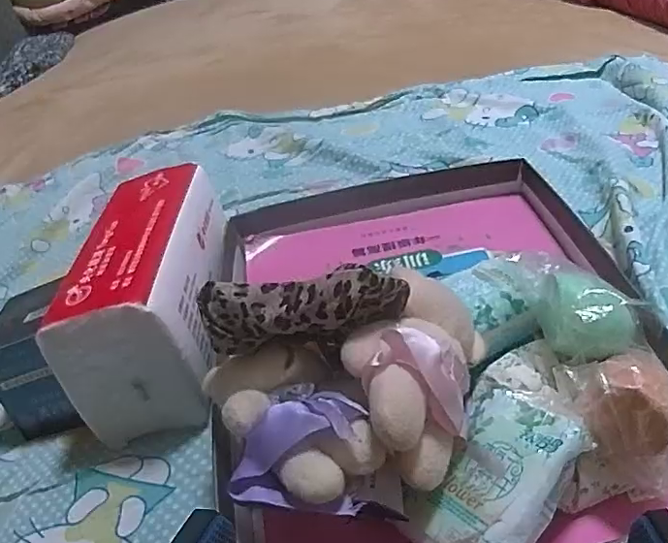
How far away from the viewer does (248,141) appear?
63.9 centimetres

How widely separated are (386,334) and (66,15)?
1.990m

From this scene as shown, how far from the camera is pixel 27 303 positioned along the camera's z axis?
36.9cm

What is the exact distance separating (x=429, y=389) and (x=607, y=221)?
25.0cm

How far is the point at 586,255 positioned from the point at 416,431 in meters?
0.203

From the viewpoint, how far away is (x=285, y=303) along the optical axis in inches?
9.36

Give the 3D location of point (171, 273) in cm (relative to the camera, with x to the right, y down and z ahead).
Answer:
(-8.9, 0.0, 32.0)

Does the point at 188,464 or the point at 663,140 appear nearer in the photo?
the point at 188,464

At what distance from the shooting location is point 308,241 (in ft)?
1.418

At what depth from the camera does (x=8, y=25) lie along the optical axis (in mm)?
1590

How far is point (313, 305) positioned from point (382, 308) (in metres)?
0.030

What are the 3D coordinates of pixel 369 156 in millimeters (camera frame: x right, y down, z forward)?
(31, -106, 545)

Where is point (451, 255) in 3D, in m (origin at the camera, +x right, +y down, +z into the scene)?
(0.078, -0.011, 0.395)

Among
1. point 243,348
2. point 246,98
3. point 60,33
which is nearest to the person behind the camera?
point 243,348

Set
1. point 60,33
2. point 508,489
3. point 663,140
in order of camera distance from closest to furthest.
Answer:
1. point 508,489
2. point 663,140
3. point 60,33

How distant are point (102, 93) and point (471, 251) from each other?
826mm

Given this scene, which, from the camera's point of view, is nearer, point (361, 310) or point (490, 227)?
point (361, 310)

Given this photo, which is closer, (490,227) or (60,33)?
(490,227)

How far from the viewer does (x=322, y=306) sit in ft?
0.764

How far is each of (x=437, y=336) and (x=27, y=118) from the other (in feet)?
3.394

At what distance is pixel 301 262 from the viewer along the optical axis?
41.6 cm

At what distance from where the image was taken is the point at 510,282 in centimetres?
31.4

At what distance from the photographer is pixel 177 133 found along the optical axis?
0.694 meters
